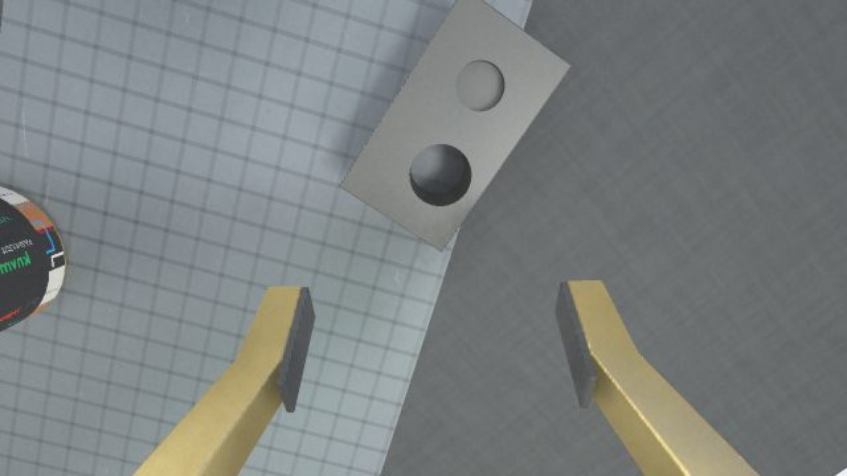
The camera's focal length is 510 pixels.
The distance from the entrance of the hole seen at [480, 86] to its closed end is 0.5 cm.
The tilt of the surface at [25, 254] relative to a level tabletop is 90°.
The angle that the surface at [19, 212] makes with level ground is 90°.
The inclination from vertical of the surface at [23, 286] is 0°.
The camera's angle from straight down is 14°.
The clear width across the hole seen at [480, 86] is 1.9 cm.
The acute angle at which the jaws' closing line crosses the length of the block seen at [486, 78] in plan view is 55°.
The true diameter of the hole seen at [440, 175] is 2.5 cm.
